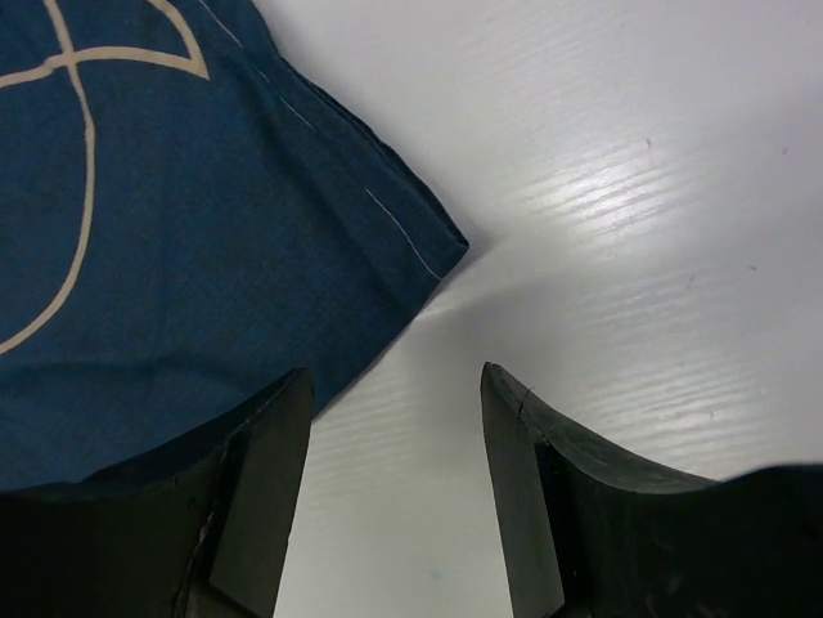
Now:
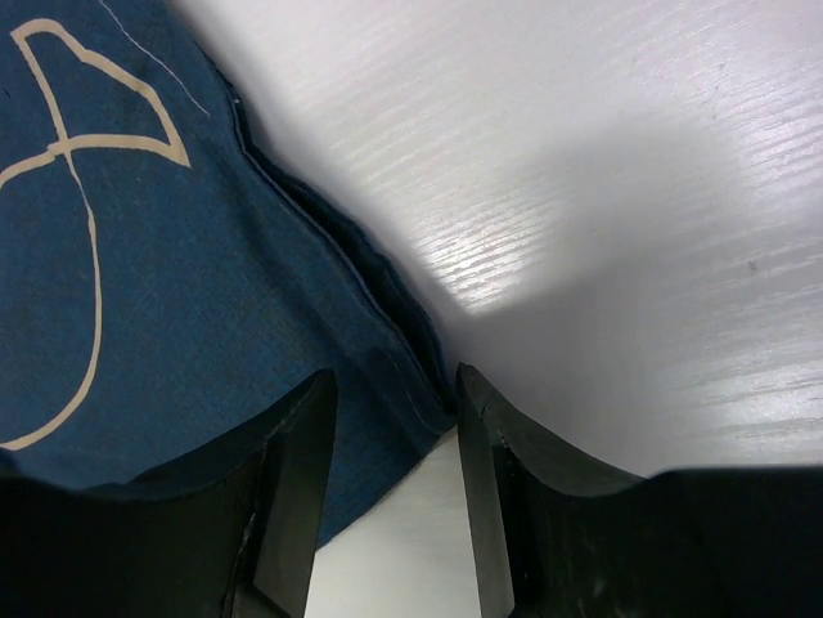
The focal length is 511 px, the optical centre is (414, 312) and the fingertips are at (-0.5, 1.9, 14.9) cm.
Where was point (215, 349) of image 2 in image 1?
[226, 235]
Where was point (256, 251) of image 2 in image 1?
[272, 147]
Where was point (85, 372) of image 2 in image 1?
[63, 281]
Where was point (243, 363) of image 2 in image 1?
[255, 245]
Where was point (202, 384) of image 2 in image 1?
[208, 270]
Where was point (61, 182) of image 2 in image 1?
[55, 95]
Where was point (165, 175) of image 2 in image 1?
[180, 87]
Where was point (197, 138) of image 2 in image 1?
[217, 55]
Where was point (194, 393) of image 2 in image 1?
[199, 279]
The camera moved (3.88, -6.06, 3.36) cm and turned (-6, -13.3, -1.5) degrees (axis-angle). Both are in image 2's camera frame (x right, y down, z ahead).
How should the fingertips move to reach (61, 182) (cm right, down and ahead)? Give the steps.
In image 1: (55, 95)
Lens distortion: small
Corrected for the turn = (55, 95) rotated by (6, 13.3, 1.5) degrees = (203, 53)
Shift in x = 203 - 61 = 142 px
Pixels from centre = 203 - 414 = -211 px
Depth = (focal length * move right - pixels from centre * move ahead) / shift = (511 * 3.88 - (-211) * 3.36) / 142 = (1982.68 - (-708.96)) / 142 = 2691.64 / 142 = 19.0 cm
Right of the camera ≈ -13.4 cm
Down from the camera ≈ -4.9 cm
From the fingertips = (right, down, depth) - fingertips = (-13.4, -4.9, 19.0) - (-0.5, 1.9, 14.9) = (-12.9, -6.8, 4.1) cm
Between the fingers? no
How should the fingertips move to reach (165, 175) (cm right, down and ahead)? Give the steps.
In image 1: (180, 87)
Lens distortion: small
Corrected for the turn = (180, 87) rotated by (6, 13.3, 1.5) degrees = (310, 35)
Shift in x = 310 - 165 = 145 px
Pixels from centre = 310 - 414 = -104 px
Depth = (focal length * move right - pixels from centre * move ahead) / shift = (511 * 3.88 - (-104) * 3.36) / 145 = (1982.68 - (-349.44)) / 145 = 2332.12 / 145 = 16.1 cm
Right of the camera = (x - centre x) * depth / focal length = (165 - 414) * 16.1 / 511 = -7.8 cm
Down from the camera = (y - centre y) * depth / focal length = (175 - 312) * 16.1 / 511 = -4.3 cm
From the fingertips = (right, down, depth) - fingertips = (-7.8, -4.3, 16.1) - (-0.5, 1.9, 14.9) = (-7.3, -6.2, 1.2) cm
Between the fingers? no
